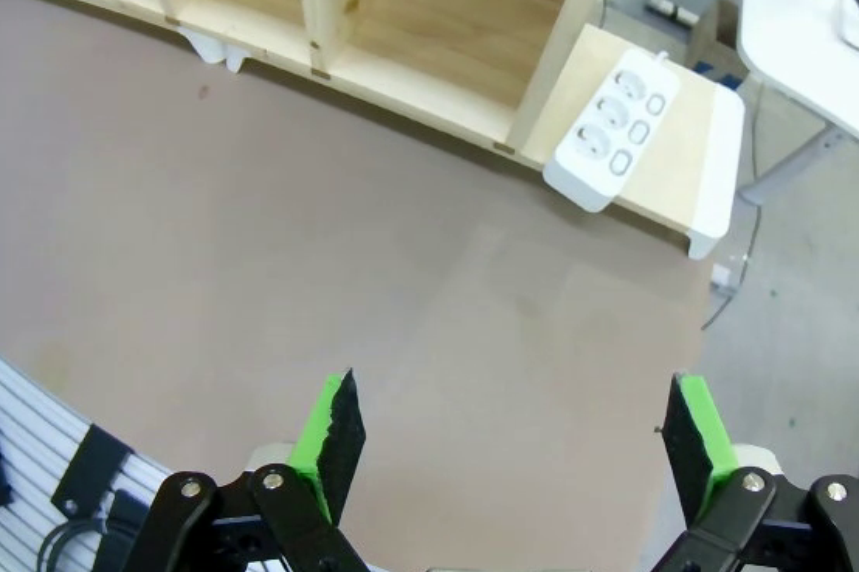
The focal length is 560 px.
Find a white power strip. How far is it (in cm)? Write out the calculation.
Position in the image: (591, 165)
Edge pixels: (586, 106), (646, 146)
Size in pixels = sqrt((646 - 586)**2 + (146 - 106)**2) = 72 px
Actual size ~ 6.9 cm
Depth = focal length * actual size / size in pixels = 560 * 6.9 / 72 = 53.7 cm
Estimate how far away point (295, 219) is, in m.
0.523
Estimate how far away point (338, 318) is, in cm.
49.9
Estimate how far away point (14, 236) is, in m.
0.451
